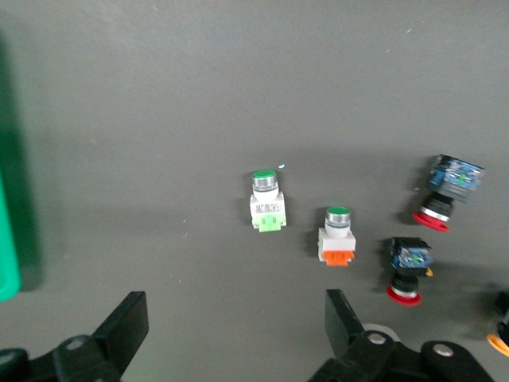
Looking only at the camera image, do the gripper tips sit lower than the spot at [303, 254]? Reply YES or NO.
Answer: YES
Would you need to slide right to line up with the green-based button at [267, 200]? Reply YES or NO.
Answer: YES
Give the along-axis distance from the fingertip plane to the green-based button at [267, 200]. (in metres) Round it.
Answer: 0.17m
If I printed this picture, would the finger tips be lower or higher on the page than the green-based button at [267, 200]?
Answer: lower
